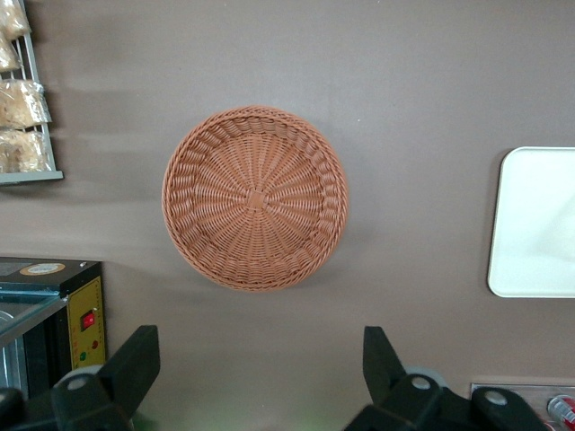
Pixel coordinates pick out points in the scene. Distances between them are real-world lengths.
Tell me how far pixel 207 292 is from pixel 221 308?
40 mm

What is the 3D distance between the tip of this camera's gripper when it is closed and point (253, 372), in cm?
55.1

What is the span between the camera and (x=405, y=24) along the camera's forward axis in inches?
21.72

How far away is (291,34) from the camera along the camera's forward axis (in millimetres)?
555

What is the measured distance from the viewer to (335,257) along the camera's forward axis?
619 mm

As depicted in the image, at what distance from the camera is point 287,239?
601mm

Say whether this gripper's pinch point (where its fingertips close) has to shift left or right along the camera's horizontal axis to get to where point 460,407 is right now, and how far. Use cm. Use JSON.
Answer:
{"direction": "right", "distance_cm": 6.1}

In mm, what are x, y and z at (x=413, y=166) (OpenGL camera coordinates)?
(210, 91, -591)

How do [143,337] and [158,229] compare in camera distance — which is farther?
[158,229]

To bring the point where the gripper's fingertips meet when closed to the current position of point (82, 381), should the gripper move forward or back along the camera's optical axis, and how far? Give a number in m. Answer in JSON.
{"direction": "back", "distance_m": 0.056}

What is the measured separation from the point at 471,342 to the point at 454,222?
0.235 metres

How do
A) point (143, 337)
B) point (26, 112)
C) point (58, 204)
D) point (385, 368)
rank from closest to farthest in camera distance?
point (385, 368), point (143, 337), point (26, 112), point (58, 204)

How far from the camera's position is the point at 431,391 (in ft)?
0.328

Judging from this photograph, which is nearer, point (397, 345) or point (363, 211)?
point (363, 211)

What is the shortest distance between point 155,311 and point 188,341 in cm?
8.3

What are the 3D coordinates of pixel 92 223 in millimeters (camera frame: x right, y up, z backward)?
(-346, -5, -609)

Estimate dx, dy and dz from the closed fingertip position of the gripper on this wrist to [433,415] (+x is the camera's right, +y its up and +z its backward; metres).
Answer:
(0.051, 0.000, 0.071)

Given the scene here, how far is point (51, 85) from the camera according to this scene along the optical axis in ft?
1.869

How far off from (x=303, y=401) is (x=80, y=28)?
759 millimetres

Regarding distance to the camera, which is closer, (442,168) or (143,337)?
(143,337)

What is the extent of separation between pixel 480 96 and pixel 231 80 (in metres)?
0.410

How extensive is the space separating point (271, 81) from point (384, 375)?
0.534 m

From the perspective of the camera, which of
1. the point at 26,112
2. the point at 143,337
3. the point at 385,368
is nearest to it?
the point at 385,368

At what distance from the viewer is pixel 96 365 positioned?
0.600 m

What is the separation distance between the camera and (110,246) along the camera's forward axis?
61.6cm

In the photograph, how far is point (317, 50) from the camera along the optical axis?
55.9cm

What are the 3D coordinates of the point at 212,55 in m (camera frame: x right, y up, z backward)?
(-0.125, 0.267, -0.561)
